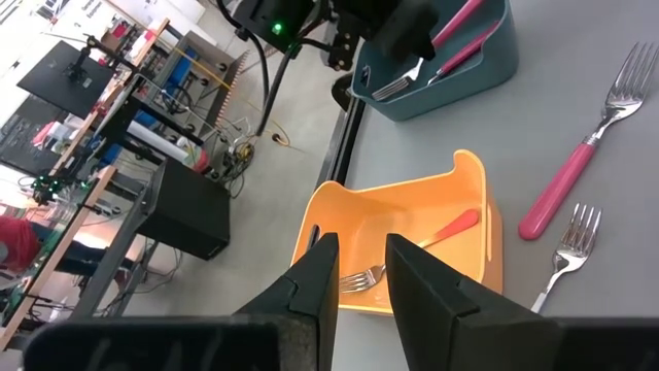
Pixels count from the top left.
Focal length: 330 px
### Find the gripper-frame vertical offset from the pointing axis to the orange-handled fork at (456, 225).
9.5 cm down

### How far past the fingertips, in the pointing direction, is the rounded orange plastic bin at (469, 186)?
20.3 cm

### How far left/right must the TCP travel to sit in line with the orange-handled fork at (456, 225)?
11.5 cm to the right

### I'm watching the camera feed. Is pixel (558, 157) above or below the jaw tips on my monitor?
above

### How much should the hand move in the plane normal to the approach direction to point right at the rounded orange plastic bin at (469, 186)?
12.0 cm to the right, 5.1 cm down

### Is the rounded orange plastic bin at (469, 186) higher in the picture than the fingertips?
yes

